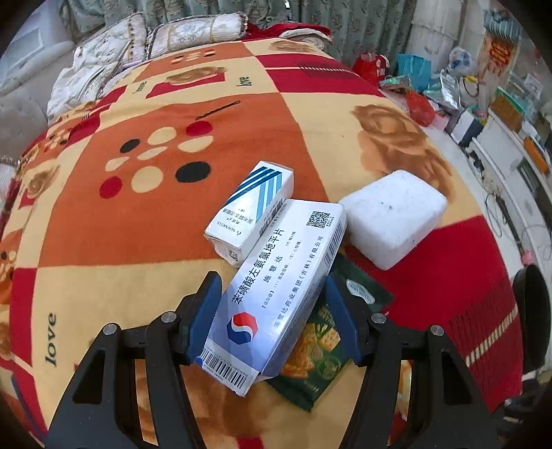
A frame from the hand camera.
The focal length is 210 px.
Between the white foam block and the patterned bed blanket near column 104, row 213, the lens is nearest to the white foam block.
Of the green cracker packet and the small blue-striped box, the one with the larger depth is the small blue-striped box.
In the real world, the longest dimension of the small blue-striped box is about eight centimetres.
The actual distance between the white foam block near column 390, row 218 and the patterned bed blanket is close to twenty-five centimetres.
